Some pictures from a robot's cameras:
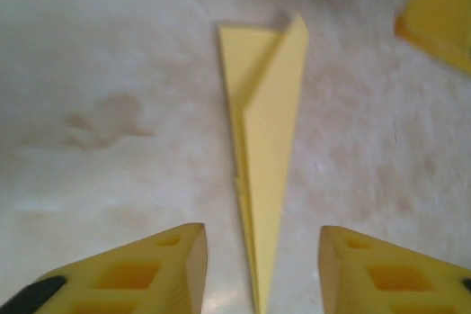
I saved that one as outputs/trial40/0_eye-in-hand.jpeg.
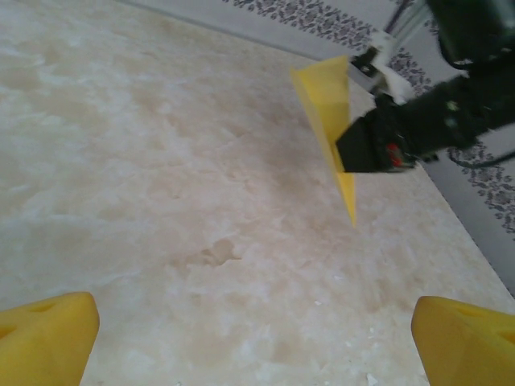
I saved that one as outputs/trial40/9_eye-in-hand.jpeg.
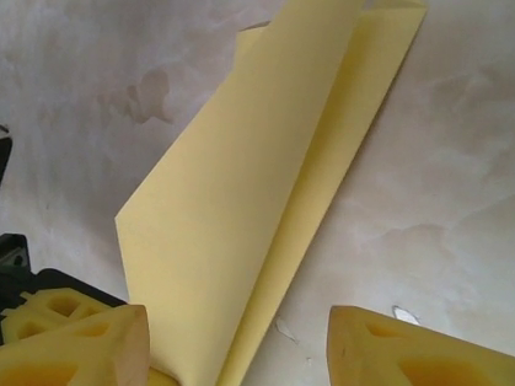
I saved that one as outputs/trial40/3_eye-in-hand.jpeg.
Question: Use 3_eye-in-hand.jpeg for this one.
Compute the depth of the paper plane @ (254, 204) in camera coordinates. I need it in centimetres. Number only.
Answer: 13.3

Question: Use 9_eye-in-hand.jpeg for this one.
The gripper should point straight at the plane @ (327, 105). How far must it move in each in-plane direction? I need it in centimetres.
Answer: 8.0 to the right, 0.9 up

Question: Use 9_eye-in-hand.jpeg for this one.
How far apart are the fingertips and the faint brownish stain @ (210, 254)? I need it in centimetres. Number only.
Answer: 24.0

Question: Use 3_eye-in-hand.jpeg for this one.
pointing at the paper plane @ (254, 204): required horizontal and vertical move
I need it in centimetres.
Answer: 0.5 to the right, 0.0 up

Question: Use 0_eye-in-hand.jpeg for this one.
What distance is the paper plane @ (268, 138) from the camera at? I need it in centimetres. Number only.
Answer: 23.0

